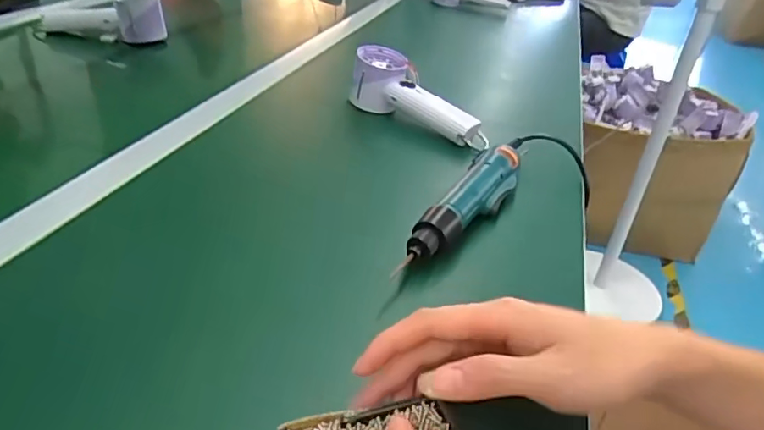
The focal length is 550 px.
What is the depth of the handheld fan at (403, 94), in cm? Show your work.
Endpoints: (349, 91), (488, 142)
True size ≈ 17.4 cm
Apparent size = √((488 - 349)² + (142 - 91)²) = 148 px
Depth = focal length · true size / apparent size = 550 · 17.4 / 148 = 64.7 cm
